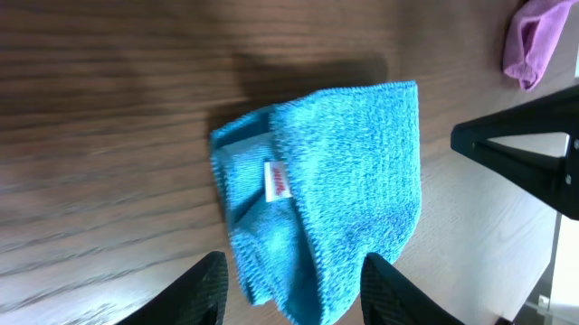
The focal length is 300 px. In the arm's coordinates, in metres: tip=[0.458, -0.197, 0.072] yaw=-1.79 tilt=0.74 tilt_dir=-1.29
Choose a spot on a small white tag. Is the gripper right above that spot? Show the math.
Small white tag: pixel (278, 192)
Where the gripper would land: (193, 208)
Gap right in the picture ≈ 0.034 m
Gap up in the picture ≈ 0.011 m
Picture right, in the arm's axes = (cos(yaw), sin(yaw)) = (cos(-1.79), sin(-1.79)) = (-0.217, -0.976)
Picture up, in the arm's axes = (-sin(yaw), cos(yaw)) = (0.976, -0.217)
Move = gap right × picture right + gap up × picture up = 0.034 × (-0.217, -0.976) + 0.011 × (0.976, -0.217) = (0.003, -0.036) m
New position = tip + move = (0.458, -0.197) + (0.003, -0.036) = (0.461, -0.233) m
Distance to move = √(0.003² + (-0.036)²) = 0.036 m
Lined up (within 0.02 m)? 0.036 ≥ 0.02, so no
